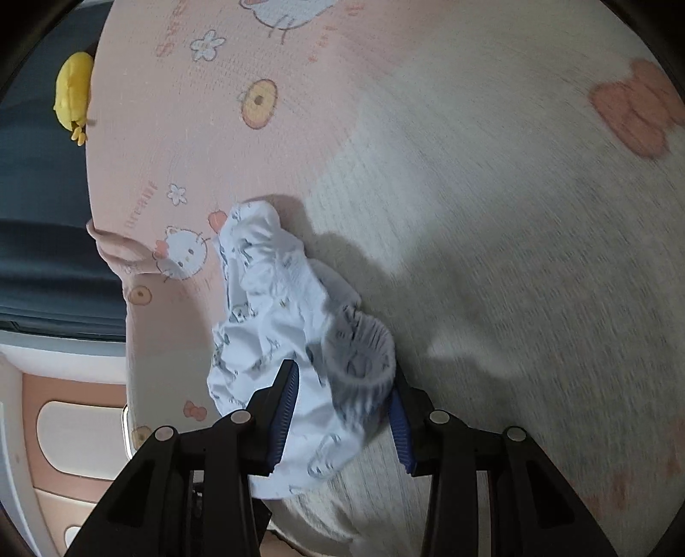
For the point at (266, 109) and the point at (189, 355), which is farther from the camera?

Comparing the point at (189, 355) and the point at (266, 109), the more distant object is the point at (189, 355).

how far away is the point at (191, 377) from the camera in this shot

The distance between the lens and the point at (191, 377) is 19.9 inches.

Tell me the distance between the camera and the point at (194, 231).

The z-distance from the camera to the point at (194, 231) is 20.0 inches.

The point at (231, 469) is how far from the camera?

The camera sees the point at (231, 469) at a depth of 2.2 inches.

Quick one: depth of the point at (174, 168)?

In camera coordinates, the point at (174, 168) has a depth of 15.3 inches.

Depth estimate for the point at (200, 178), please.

The point at (200, 178) is at a depth of 15.6 inches.

